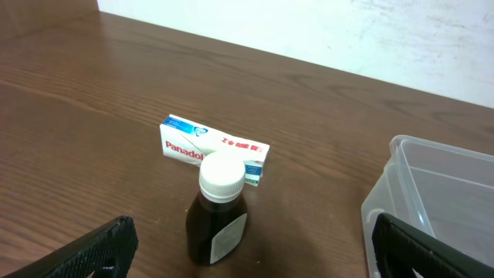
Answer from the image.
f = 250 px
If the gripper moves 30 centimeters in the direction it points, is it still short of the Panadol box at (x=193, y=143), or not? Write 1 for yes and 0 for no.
0
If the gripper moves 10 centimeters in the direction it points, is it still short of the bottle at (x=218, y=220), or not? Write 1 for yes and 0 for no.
0
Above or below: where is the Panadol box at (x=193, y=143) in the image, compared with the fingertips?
above
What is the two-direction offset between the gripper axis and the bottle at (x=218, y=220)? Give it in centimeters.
left 2.1 / down 5.7
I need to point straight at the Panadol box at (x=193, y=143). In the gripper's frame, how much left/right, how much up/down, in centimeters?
left 6.1 / down 5.3
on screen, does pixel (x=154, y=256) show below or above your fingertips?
below
